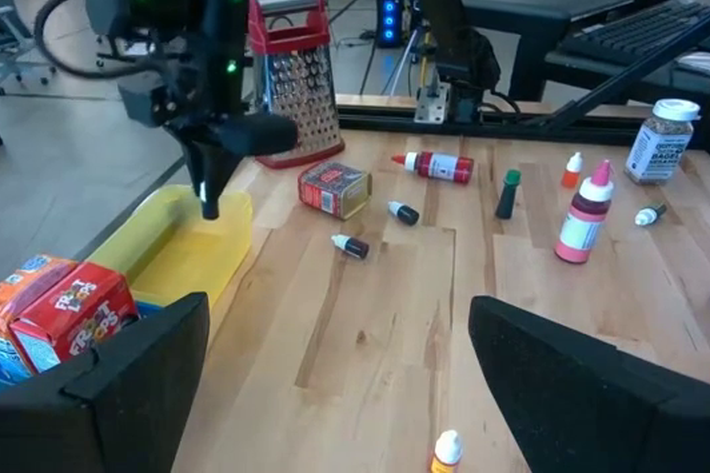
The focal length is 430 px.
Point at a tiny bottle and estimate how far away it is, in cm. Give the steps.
Pixel: (593, 199)
Endpoints: (569, 260), (606, 160)
Size in pixels = √((606 - 569)² + (260 - 160)²) = 107 px
Real size ≈ 9.9 cm
Depth = focal length · real size / size in pixels = 430 · 9.9 / 107 = 39.8 cm
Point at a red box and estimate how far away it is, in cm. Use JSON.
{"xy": [86, 307], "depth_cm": 30.6}
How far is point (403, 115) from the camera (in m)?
0.680
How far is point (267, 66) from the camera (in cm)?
56.2
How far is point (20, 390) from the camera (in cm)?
6.1
